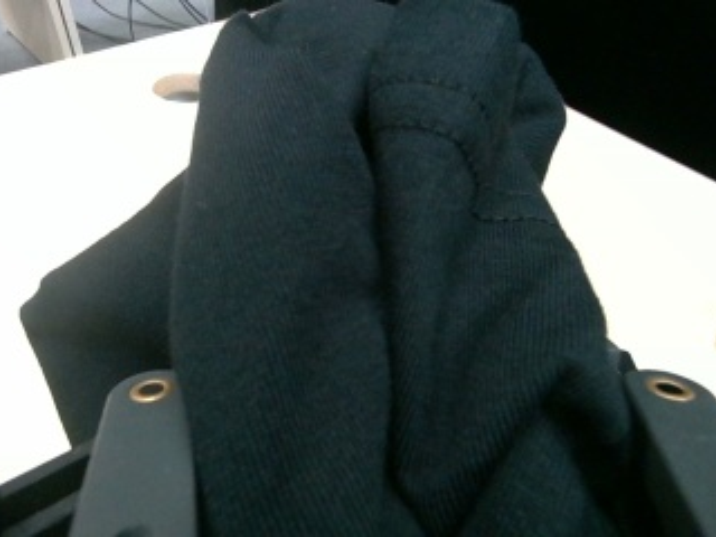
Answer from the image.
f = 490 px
1. For this image, determine the depth of pixel (365, 121).
[A] 14 cm
[B] 8 cm
[C] 27 cm
[D] 4 cm
B
2. For this image, determine the depth of pixel (603, 291).
[A] 27 cm
[B] 13 cm
A
3. For this image, determine the depth of pixel (327, 57).
[A] 31 cm
[B] 16 cm
[C] 4 cm
[D] 8 cm
D
4. For this image, determine the depth of pixel (712, 186).
[A] 35 cm
[B] 18 cm
[C] 25 cm
[D] 49 cm
A
5. For this image, determine the depth of pixel (19, 209).
[A] 11 cm
[B] 25 cm
[C] 54 cm
B
6. For this image, determine the depth of pixel (685, 365).
[A] 83 cm
[B] 45 cm
[C] 24 cm
C
7. distance camera pixel (106, 361)
[A] 11 cm
[B] 16 cm
[C] 8 cm
A
